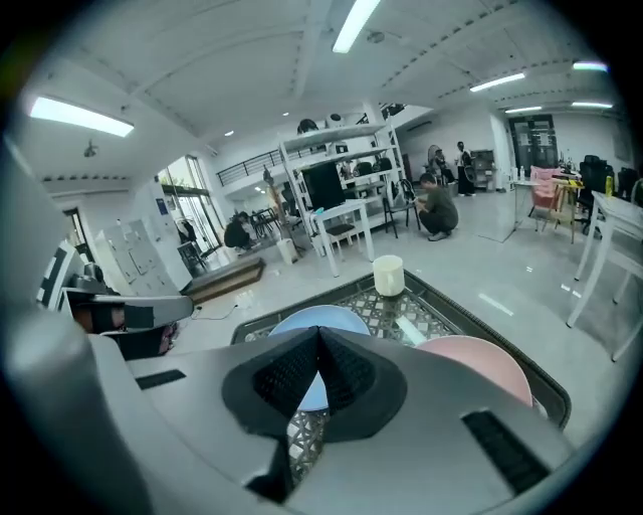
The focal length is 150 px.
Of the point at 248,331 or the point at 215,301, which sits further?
the point at 215,301

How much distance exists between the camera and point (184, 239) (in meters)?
3.190

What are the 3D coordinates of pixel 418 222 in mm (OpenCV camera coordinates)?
(1530, -497, 2150)

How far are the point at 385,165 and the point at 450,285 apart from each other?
89.12 inches

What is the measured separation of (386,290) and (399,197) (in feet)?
6.675

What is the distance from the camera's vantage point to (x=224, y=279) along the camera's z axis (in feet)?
7.956

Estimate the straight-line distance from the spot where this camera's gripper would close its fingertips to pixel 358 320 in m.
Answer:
0.254

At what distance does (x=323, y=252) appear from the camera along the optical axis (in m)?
2.400

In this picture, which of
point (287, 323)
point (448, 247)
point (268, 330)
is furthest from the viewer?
point (448, 247)

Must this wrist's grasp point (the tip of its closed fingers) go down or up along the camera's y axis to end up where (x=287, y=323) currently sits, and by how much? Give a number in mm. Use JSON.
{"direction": "down", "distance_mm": 130}

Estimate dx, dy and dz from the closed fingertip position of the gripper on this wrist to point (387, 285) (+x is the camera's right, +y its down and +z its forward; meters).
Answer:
(0.179, 0.029, 0.270)

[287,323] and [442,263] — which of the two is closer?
[287,323]

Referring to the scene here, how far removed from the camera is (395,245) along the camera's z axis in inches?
77.80

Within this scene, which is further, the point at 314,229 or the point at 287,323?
the point at 314,229

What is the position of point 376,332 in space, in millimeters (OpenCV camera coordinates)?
(129, 187, 327)

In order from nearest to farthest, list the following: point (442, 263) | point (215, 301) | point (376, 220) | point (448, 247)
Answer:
point (442, 263)
point (448, 247)
point (215, 301)
point (376, 220)

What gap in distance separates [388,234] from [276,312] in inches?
90.58

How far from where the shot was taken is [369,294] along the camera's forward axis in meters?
0.452

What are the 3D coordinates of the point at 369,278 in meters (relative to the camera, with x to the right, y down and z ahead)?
(0.163, 0.083, 0.509)

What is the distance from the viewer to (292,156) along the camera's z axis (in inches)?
272.88

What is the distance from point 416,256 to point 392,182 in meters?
1.185

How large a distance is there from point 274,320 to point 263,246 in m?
2.817

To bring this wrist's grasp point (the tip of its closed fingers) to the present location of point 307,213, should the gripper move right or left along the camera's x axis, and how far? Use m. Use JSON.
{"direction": "left", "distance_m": 0.183}

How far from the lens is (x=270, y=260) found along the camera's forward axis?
9.456 ft

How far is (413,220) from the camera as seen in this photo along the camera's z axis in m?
2.559

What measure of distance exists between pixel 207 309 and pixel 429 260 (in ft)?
10.034

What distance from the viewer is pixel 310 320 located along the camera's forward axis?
1.266 feet
